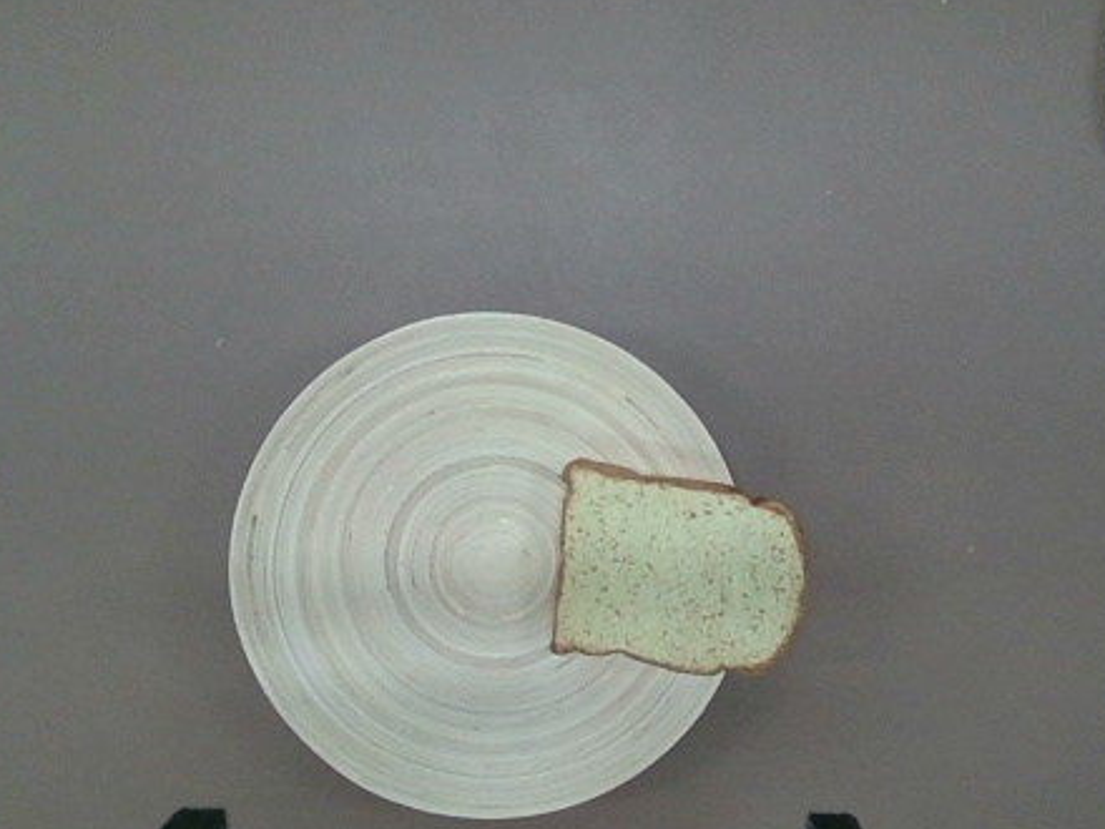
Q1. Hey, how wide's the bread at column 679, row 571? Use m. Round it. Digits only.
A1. 0.14

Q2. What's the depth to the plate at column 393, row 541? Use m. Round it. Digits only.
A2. 0.58

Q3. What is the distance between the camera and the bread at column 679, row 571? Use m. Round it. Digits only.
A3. 0.55

